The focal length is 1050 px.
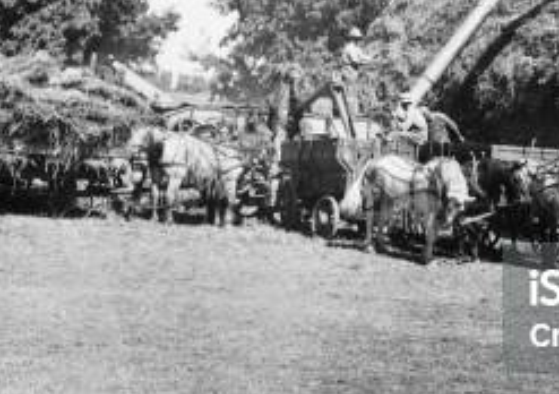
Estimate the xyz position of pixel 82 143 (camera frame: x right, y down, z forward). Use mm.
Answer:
(-2931, -808, 16037)

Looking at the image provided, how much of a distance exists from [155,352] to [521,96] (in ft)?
37.0

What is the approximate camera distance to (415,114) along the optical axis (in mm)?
16915

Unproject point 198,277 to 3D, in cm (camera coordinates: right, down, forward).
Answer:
(-88, 88, 1170)

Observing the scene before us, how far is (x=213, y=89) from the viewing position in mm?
60763

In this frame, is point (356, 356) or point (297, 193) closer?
point (356, 356)

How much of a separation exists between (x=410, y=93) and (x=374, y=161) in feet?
11.2

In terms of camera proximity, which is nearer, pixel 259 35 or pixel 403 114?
pixel 403 114

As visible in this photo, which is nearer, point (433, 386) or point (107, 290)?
point (433, 386)

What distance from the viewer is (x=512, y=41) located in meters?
18.6

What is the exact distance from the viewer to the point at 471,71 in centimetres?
1926

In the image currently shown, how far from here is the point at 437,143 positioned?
16.8 meters

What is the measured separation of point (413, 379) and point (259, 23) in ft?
156

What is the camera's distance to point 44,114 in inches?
610

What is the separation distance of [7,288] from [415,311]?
3936mm

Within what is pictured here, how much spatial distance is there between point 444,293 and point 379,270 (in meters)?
1.60

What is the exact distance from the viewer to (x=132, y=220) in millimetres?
17021

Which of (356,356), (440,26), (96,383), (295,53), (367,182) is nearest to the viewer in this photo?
(96,383)

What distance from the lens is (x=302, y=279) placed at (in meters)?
12.0

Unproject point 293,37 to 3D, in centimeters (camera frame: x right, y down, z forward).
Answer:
(70, -812, 5311)

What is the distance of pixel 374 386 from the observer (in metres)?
7.35

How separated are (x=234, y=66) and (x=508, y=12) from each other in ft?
132

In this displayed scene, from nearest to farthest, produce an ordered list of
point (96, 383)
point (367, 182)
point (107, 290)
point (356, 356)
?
point (96, 383) < point (356, 356) < point (107, 290) < point (367, 182)
